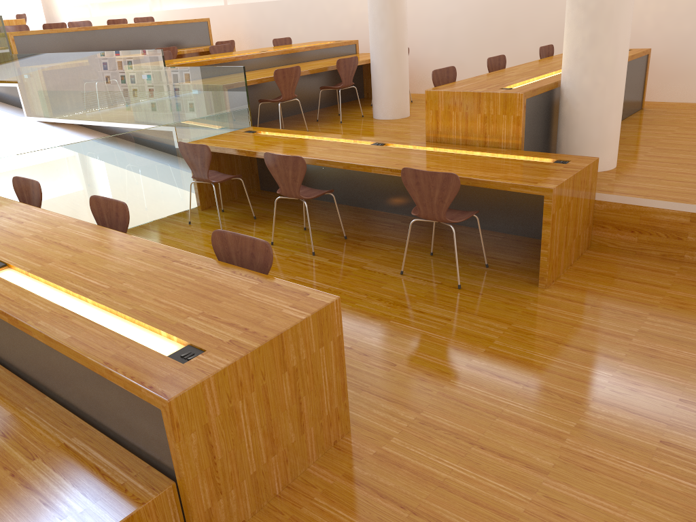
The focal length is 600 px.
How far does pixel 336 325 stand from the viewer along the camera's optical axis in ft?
7.29

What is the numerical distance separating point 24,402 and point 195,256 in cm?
87

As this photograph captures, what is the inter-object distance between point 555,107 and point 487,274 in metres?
1.61

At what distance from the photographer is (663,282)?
347cm

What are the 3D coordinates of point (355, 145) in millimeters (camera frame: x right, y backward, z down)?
(60, -4606, -886)

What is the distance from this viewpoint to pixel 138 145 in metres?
4.91

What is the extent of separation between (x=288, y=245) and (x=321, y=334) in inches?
91.0

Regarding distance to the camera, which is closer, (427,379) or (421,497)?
(421,497)

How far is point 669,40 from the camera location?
6.50 metres

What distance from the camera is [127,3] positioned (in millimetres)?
12431

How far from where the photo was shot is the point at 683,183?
3931 mm

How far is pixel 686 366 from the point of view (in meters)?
2.70

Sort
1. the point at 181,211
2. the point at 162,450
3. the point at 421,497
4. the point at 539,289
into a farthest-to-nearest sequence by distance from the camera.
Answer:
the point at 181,211 → the point at 539,289 → the point at 421,497 → the point at 162,450

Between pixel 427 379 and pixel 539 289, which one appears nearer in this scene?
pixel 427 379

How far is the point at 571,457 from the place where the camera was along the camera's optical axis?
87.2 inches

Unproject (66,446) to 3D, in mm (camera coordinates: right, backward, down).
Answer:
(-937, -2004, 618)

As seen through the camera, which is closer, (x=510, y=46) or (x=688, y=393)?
(x=688, y=393)

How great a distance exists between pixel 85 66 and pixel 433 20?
4450mm

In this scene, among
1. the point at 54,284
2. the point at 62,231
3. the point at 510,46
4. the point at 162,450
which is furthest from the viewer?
the point at 510,46

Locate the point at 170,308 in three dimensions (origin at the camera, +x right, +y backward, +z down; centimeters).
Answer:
(-65, -221, 17)

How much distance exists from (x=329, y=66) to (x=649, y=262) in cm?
436

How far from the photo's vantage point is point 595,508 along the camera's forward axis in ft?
6.53

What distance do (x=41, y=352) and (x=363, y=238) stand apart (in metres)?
2.61
